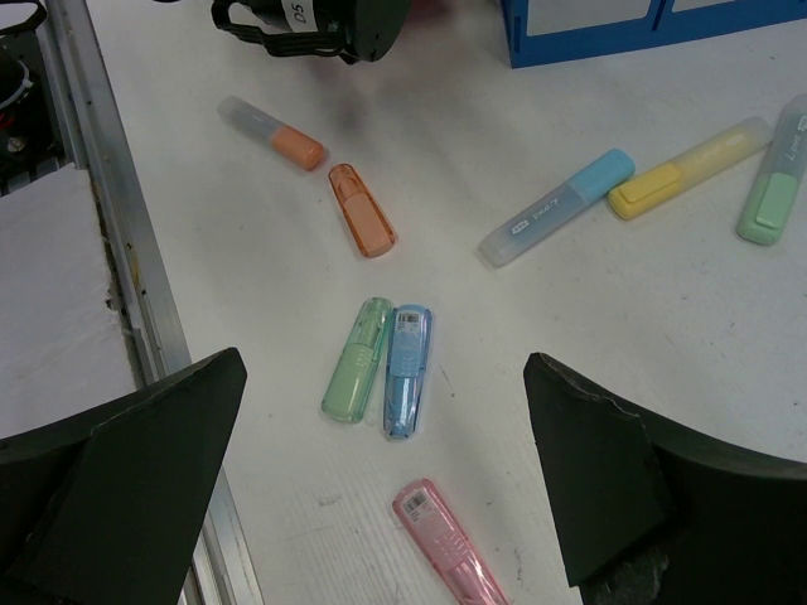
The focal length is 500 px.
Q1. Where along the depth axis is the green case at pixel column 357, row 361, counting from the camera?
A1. about 31.7 centimeters

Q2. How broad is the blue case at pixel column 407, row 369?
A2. about 2.5 centimeters

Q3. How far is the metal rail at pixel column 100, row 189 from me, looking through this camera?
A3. about 43.6 centimeters

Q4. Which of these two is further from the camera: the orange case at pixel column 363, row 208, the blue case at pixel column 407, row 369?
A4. the orange case

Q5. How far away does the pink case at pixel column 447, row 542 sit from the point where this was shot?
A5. about 26.8 centimeters

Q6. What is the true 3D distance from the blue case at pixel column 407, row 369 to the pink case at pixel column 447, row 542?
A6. about 10.0 centimeters

